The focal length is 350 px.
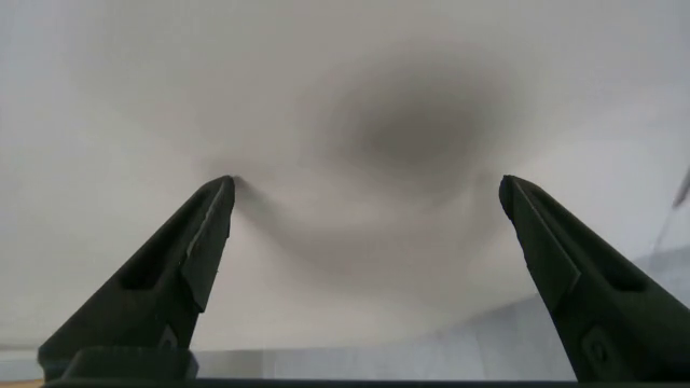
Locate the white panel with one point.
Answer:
(356, 119)

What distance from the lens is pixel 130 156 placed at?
130 millimetres
